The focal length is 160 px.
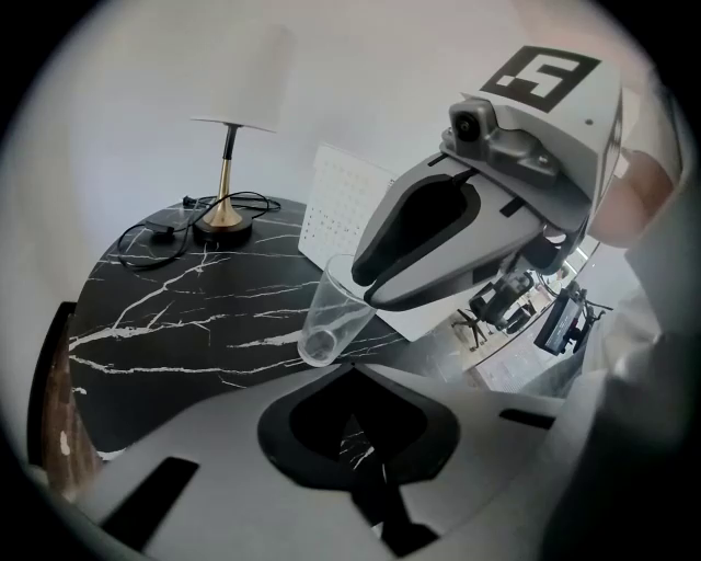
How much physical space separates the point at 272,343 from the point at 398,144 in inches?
32.78

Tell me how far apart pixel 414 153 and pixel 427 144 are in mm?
94

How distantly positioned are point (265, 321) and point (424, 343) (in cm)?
29.0

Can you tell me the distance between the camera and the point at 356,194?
231 mm

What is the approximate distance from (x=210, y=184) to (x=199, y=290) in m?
0.477

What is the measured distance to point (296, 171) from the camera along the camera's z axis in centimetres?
51.6

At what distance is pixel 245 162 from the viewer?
0.421 metres

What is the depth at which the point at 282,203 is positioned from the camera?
1.703ft

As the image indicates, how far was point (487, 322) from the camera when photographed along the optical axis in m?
1.397

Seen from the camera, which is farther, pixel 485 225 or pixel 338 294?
pixel 338 294

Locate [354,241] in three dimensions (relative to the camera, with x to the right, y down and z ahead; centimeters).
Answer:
(0.5, -6.7, 26.8)

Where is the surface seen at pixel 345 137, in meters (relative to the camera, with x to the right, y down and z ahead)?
(-0.021, -0.532, 0.491)

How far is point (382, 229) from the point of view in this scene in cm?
11.7

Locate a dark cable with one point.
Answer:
(160, 231)

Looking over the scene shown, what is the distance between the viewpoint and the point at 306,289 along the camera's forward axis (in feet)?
0.921

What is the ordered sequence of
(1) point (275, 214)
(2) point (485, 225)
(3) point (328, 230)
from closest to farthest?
(2) point (485, 225) < (3) point (328, 230) < (1) point (275, 214)

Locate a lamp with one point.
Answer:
(245,83)

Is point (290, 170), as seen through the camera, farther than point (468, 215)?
Yes

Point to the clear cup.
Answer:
(332, 312)

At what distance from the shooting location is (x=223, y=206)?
0.267 m
